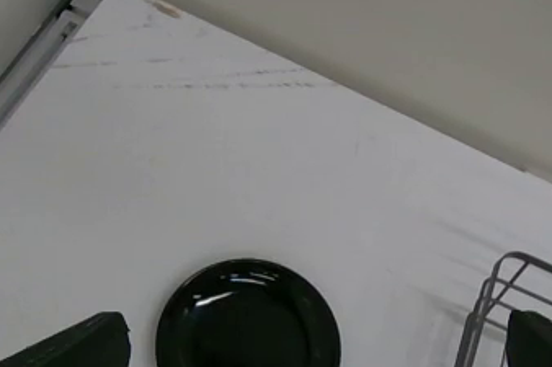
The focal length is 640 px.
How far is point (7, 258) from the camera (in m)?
0.509
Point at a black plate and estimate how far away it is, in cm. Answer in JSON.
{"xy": [247, 340], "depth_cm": 52.7}
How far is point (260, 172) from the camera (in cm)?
60.3
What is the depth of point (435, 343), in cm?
58.1
